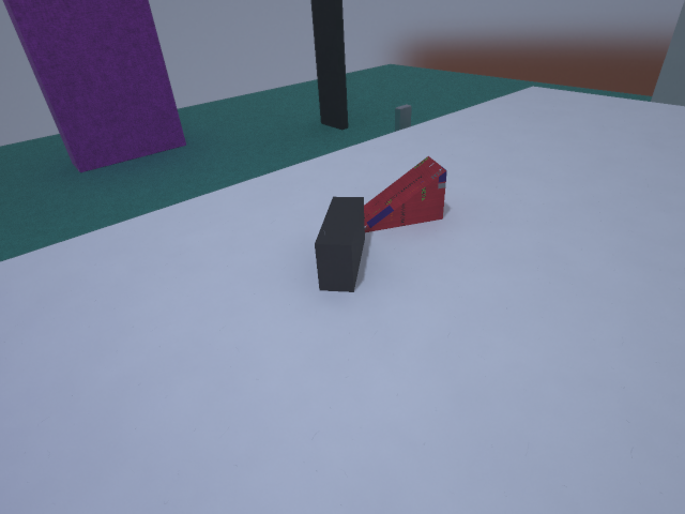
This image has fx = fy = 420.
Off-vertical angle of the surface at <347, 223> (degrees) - 90°
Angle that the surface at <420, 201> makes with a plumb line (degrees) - 0°
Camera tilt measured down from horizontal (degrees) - 33°
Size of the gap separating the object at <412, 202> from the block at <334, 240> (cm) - 1.6 centimetres
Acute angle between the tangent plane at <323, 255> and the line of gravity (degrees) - 0°
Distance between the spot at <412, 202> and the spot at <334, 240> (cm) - 16.6 centimetres
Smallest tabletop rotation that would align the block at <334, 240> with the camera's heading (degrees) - 11°
